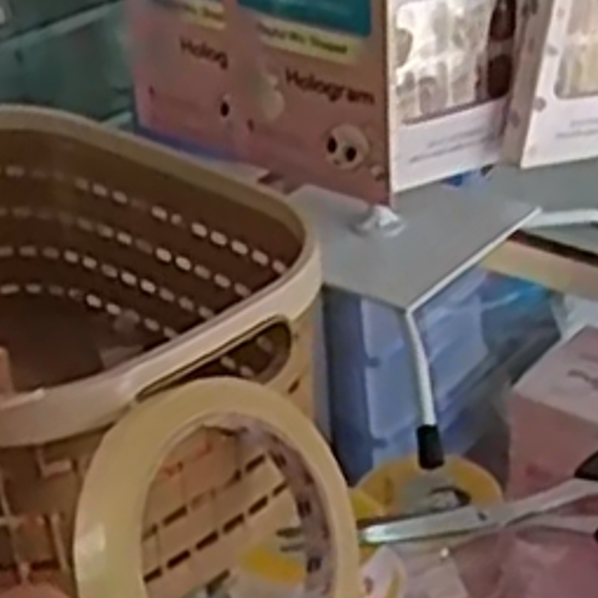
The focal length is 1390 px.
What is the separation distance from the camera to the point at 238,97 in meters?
0.534

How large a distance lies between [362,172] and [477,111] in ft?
0.177

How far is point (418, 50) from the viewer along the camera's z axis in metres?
0.496

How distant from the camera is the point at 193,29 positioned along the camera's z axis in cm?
54.0

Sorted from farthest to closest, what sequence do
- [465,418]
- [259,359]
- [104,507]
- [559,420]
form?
[465,418]
[559,420]
[259,359]
[104,507]

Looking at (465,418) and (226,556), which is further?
(465,418)

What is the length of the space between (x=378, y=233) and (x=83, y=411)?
23.6 centimetres

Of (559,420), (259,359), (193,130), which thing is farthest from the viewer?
(559,420)

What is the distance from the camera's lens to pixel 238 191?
495 millimetres

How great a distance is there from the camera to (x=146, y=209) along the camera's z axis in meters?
0.539

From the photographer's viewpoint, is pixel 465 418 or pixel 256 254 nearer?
pixel 256 254

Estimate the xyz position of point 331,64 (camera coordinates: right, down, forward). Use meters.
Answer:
(0.012, -0.082, 0.490)

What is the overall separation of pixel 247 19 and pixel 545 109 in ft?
0.373

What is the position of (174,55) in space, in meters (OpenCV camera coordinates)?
(-0.048, -0.096, 0.554)

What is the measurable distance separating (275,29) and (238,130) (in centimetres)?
5.3

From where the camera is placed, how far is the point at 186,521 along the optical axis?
17.26 inches

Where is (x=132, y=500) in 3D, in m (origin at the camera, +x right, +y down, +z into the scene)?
(-0.044, 0.053, 0.372)

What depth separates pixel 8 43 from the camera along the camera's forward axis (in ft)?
7.211

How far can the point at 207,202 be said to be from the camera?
513 mm

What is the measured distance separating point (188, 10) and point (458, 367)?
37.2 centimetres

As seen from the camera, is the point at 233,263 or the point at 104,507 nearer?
the point at 104,507

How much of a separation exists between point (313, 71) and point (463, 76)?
0.192 ft

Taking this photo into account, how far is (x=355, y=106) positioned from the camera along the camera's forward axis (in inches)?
19.32
